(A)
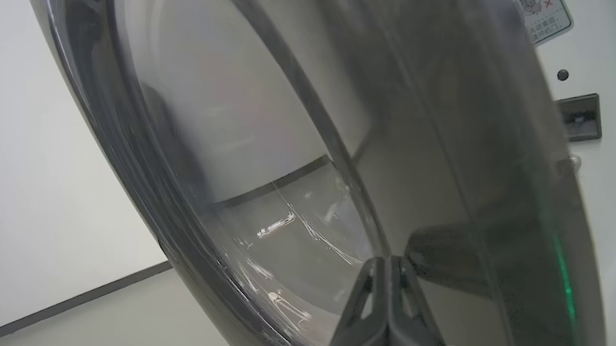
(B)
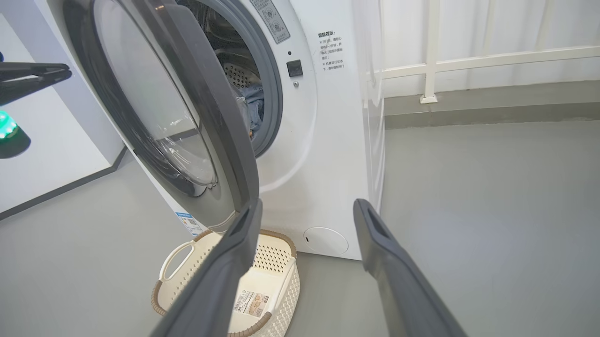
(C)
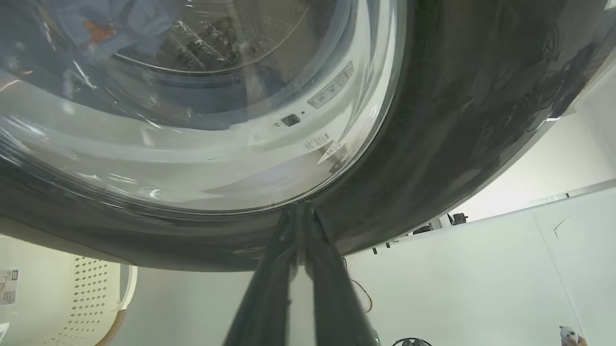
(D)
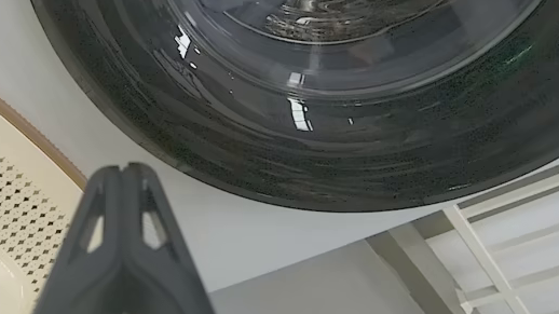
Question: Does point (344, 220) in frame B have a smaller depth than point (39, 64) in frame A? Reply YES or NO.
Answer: YES

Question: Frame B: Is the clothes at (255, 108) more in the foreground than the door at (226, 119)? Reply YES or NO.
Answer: NO

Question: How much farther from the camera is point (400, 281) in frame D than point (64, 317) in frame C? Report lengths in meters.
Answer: 1.24

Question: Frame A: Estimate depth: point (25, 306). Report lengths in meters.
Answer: 1.50

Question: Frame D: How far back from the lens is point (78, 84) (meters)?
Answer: 0.41

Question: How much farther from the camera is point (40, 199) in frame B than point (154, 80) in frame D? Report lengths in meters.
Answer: 0.89

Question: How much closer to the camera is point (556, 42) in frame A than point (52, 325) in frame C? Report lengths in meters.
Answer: 0.19

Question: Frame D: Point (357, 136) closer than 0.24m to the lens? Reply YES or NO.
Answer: NO

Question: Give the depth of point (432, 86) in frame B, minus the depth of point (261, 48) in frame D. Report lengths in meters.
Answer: 0.48

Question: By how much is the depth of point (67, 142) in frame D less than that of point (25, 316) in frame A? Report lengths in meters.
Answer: 1.02

